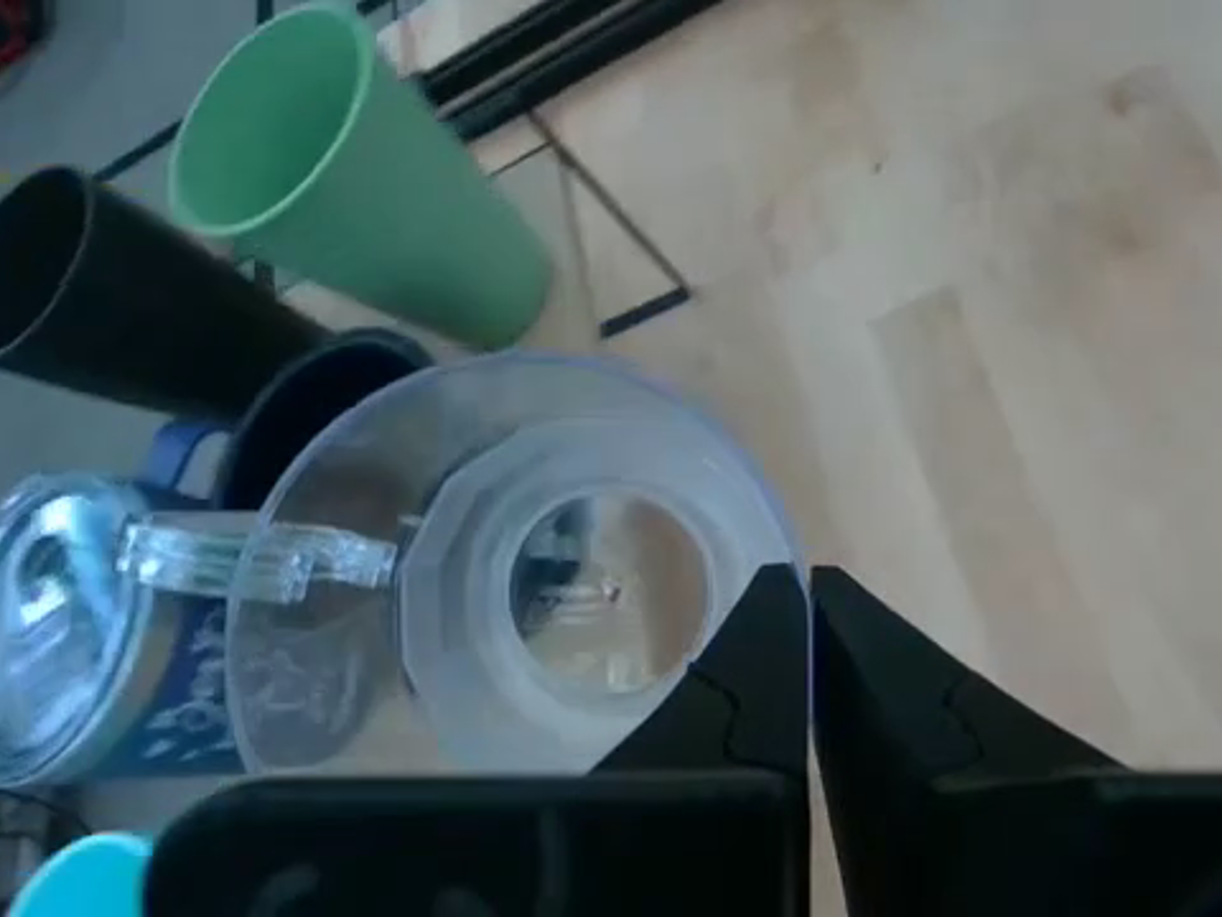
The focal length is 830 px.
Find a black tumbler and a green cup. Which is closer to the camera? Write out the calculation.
Black tumbler: at (98, 306), depth ≈ 27.7 cm
Green cup: at (324, 177), depth ≈ 24.5 cm
Compare the depths: 24.5 < 27.7
Answer: green cup
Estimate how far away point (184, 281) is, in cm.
30.1
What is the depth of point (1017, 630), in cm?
38.1
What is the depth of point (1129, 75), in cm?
44.1
